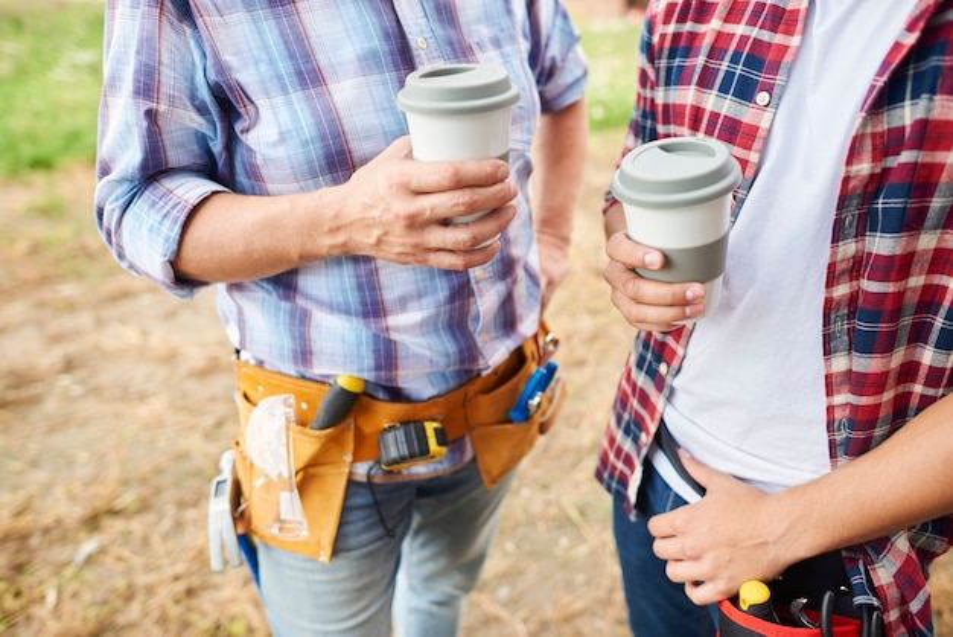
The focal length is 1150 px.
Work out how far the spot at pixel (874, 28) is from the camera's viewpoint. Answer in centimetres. I'd say 90.8 cm.
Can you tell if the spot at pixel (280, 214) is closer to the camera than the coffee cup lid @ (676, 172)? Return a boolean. false
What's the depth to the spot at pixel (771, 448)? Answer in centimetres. Approximately 103.6 cm.
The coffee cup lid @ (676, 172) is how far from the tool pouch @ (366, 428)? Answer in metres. Approximately 0.463 m.
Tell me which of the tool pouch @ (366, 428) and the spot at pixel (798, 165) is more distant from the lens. The tool pouch @ (366, 428) sits farther back.
